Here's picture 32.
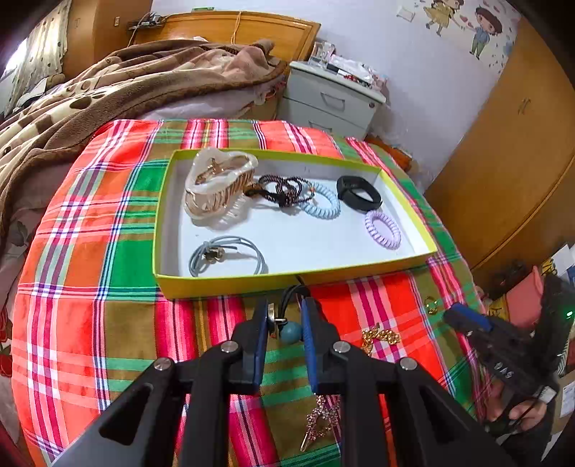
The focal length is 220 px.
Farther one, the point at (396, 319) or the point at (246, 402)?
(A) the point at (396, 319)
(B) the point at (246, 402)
A
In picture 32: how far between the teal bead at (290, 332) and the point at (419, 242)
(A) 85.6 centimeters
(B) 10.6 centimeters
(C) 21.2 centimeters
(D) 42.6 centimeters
C
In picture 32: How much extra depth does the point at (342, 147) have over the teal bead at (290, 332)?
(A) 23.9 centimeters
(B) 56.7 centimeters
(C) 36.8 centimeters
A
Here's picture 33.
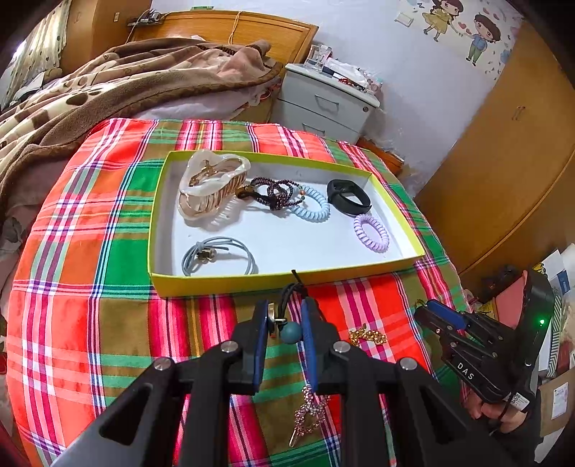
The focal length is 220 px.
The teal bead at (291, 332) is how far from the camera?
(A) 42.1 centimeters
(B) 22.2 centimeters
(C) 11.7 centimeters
C
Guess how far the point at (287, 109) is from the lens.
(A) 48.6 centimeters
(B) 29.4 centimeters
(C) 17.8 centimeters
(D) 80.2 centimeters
D
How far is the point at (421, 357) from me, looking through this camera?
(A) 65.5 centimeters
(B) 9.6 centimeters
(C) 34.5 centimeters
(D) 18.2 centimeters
D
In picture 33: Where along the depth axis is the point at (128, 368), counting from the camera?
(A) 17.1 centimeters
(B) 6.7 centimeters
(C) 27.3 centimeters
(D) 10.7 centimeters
D
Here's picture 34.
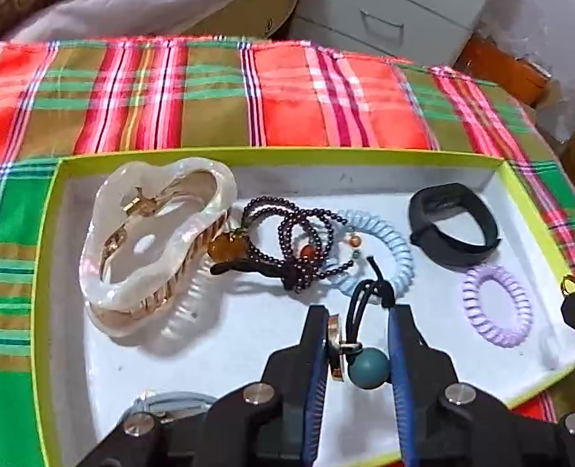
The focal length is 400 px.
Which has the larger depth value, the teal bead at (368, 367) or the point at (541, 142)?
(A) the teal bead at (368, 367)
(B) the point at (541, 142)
B
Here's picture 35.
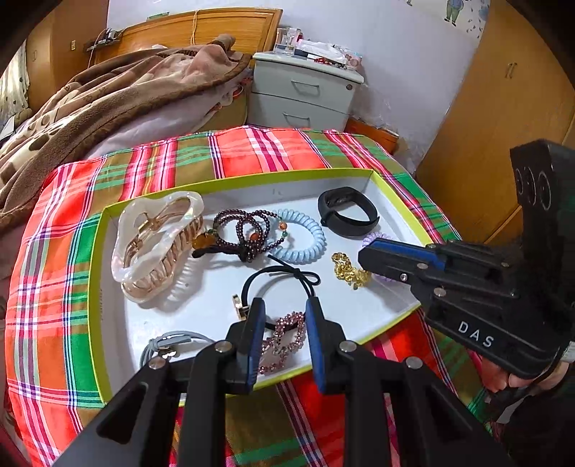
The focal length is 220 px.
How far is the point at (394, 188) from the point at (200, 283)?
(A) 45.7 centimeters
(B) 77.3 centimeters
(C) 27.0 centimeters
C
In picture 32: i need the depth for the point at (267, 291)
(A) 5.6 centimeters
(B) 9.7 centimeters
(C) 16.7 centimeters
C
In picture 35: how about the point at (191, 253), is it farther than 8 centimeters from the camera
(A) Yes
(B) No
A
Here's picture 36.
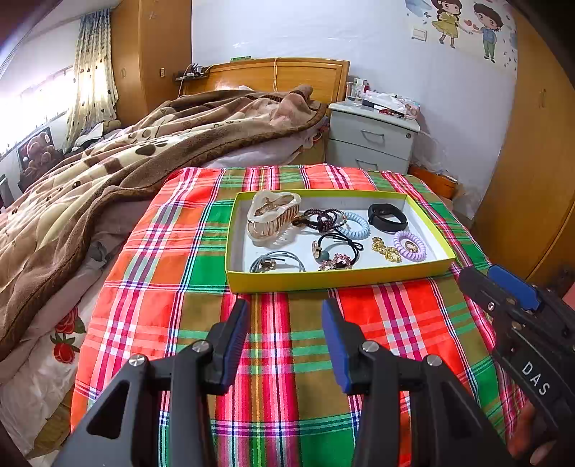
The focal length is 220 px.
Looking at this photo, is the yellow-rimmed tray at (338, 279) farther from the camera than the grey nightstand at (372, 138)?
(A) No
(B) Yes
A
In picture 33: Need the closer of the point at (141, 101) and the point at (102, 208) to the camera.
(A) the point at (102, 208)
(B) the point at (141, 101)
A
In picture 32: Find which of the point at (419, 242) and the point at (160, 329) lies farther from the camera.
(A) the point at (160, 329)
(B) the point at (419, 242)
B
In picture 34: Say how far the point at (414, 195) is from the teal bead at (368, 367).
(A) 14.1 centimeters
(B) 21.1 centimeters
A
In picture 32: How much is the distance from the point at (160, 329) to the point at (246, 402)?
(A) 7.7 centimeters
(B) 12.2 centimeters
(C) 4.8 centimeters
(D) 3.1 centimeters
A
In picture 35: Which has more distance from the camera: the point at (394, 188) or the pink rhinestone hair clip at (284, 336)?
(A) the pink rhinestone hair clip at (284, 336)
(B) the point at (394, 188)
B
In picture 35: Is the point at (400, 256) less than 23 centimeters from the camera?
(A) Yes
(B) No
A
